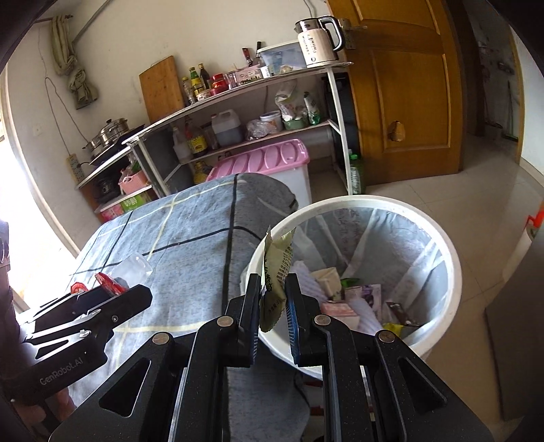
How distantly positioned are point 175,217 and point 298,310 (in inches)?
14.98

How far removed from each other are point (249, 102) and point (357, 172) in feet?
2.616

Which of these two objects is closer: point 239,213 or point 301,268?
point 301,268

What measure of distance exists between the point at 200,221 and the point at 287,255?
260 millimetres

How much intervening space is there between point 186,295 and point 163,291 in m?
0.043

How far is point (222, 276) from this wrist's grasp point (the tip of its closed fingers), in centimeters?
12.9

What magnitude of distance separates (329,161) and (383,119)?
1.710 feet

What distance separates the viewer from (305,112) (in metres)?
1.054

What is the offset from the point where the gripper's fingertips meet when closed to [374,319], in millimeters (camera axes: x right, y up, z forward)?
(111, -61, 60)

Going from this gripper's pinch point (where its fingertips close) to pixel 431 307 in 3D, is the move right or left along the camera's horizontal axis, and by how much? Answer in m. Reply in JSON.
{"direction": "right", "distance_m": 0.189}

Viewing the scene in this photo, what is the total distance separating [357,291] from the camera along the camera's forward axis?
0.925 feet

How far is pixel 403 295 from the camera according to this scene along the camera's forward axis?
25.5cm

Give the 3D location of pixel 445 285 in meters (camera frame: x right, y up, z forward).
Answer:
(0.186, -0.060, 0.159)

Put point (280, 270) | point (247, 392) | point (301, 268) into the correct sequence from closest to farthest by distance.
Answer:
point (280, 270)
point (247, 392)
point (301, 268)

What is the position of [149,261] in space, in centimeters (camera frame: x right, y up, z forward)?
(-20.6, -5.5, 31.3)

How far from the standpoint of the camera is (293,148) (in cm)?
103.5

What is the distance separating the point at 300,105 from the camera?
1.037m

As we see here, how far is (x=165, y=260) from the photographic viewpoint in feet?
0.974

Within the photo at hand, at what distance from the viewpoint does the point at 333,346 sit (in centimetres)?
6.1

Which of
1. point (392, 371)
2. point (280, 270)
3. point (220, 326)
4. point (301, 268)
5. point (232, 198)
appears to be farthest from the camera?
point (232, 198)

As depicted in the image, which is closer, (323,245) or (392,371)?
(392,371)

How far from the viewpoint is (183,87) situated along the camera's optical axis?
41.74 inches

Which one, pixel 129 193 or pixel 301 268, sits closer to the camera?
pixel 301 268

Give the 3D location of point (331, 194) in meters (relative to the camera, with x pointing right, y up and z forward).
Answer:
(0.357, 0.199, 1.183)

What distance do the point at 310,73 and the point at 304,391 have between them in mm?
1112

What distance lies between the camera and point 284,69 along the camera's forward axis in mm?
755

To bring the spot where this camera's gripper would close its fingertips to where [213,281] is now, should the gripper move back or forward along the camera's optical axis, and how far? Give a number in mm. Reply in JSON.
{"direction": "forward", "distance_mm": 110}
